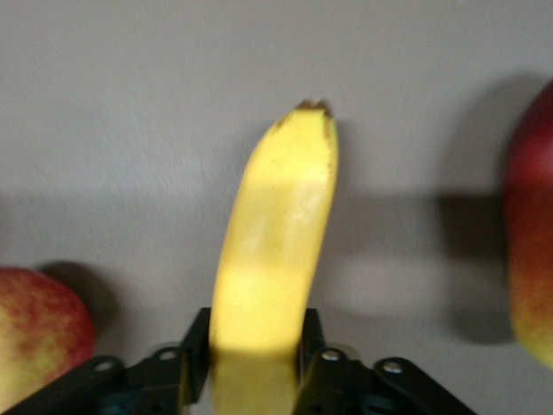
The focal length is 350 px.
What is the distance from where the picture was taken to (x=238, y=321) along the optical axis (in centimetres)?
11.8

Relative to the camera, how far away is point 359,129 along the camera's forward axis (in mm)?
163

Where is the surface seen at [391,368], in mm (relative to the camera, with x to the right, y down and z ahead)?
(36, 51, 108)

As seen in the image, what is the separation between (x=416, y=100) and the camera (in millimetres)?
160

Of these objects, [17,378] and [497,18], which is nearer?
[17,378]

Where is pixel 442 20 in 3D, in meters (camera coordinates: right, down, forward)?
(0.077, -0.086, 0.158)

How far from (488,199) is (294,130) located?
10.2cm

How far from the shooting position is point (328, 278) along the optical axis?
0.17 metres

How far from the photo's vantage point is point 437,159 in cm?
16.0

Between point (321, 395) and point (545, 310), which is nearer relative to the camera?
point (321, 395)

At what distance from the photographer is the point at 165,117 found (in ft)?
0.56

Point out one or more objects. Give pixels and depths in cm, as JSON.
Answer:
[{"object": "apple", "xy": [31, 334], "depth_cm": 12.8}, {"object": "banana", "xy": [276, 233], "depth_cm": 11.6}]

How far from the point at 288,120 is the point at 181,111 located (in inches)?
2.93

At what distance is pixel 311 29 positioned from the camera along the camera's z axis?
16.4 centimetres

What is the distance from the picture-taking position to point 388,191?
0.534 ft

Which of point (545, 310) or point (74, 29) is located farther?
point (74, 29)

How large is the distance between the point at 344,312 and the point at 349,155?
0.248 feet

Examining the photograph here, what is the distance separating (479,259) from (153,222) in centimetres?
15.8
